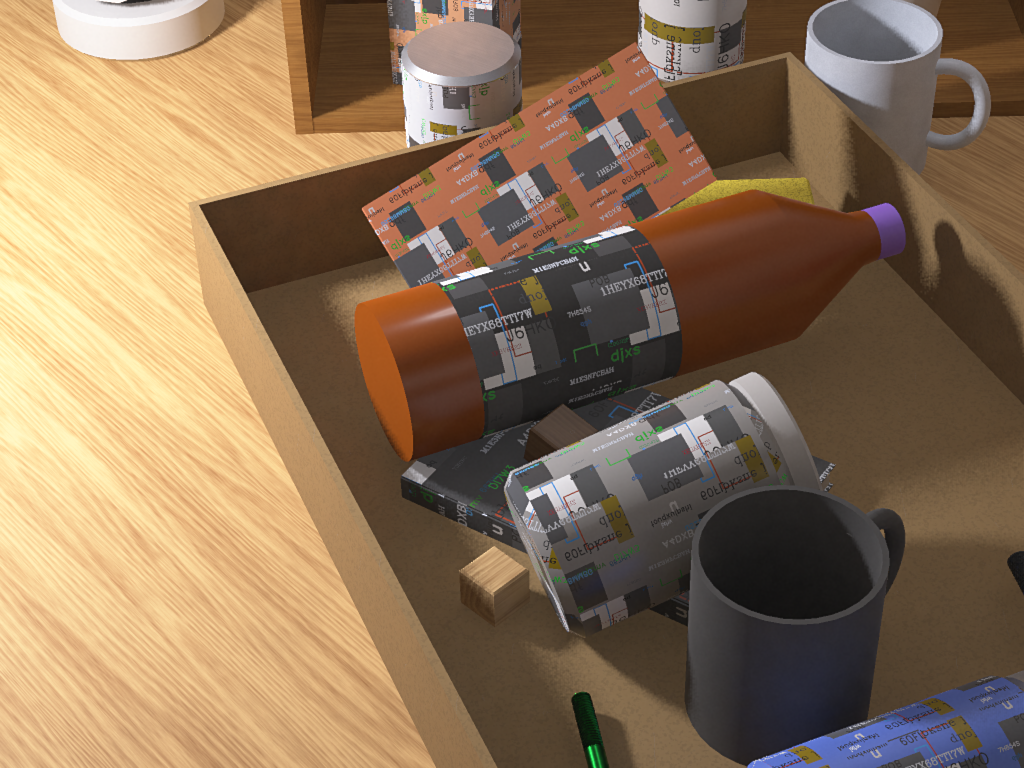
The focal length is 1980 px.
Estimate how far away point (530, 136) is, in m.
1.128
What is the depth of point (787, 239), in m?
1.073
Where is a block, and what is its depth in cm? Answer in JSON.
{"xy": [494, 586], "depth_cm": 98.2}
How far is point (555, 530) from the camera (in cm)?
93.1
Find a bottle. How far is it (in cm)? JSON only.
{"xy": [607, 314], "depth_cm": 104.1}
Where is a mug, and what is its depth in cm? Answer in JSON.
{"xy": [785, 574], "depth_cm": 95.7}
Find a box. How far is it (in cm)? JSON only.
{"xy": [546, 176], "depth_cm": 112.9}
